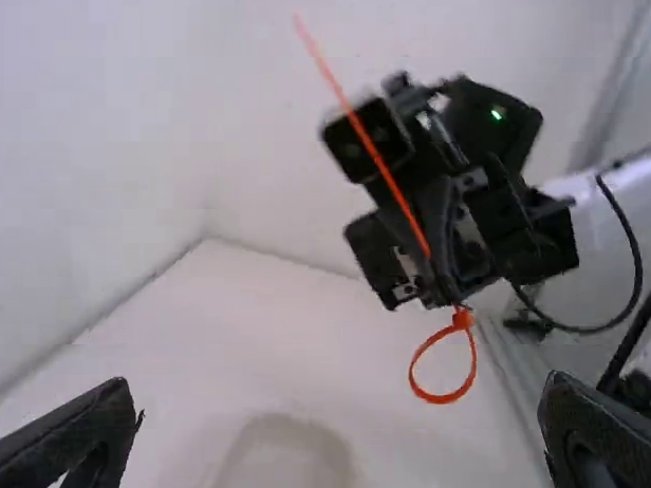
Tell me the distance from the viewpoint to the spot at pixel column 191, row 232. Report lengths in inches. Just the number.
36.9

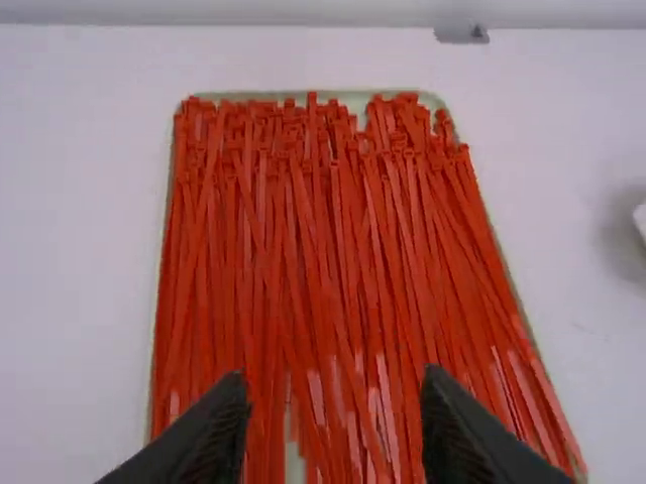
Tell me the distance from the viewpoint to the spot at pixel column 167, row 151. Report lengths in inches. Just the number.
13.4

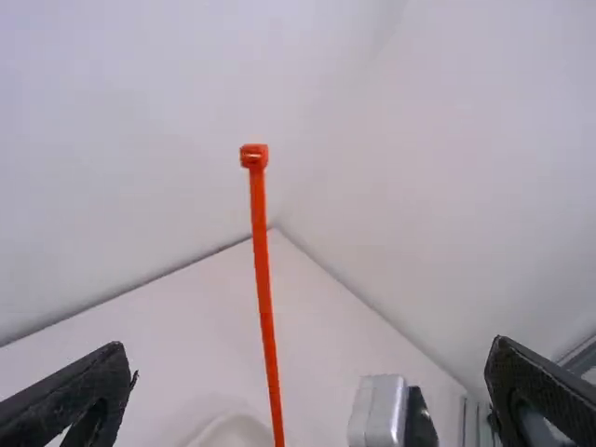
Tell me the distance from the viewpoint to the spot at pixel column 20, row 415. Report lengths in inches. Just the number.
2.4

